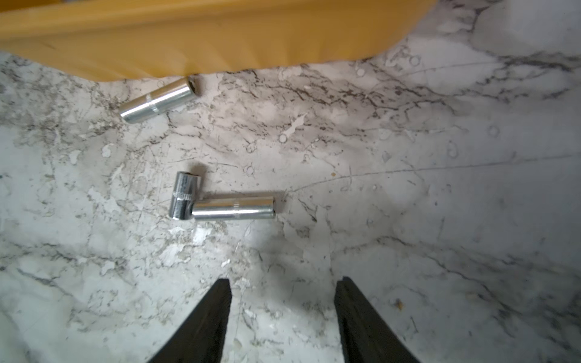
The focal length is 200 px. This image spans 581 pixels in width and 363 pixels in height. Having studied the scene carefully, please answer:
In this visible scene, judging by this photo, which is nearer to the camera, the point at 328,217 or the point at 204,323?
the point at 204,323

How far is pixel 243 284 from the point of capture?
0.125 m

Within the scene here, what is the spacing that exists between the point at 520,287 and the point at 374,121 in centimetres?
11.2

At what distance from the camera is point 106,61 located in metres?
0.100

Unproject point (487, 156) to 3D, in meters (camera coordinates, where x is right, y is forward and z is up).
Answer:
(0.110, 0.109, 0.010)

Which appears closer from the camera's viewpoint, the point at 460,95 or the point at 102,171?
the point at 460,95

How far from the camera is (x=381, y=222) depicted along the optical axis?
4.56 inches

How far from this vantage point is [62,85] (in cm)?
14.2

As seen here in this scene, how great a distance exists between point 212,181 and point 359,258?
0.322 feet

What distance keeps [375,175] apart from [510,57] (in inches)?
3.54

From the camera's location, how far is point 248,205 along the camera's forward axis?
11.5 centimetres

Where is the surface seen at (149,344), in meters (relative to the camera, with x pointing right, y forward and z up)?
(-0.086, 0.131, -0.101)

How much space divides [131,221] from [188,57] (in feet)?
0.342

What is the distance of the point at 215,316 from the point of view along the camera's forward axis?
7.8cm

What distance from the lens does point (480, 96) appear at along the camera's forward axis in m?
0.110

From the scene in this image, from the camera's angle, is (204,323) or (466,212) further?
(466,212)

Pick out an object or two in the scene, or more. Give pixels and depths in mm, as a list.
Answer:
- marble desktop (409, 188): 114 mm
- box wall (220, 40): 85 mm

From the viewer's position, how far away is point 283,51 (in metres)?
0.098
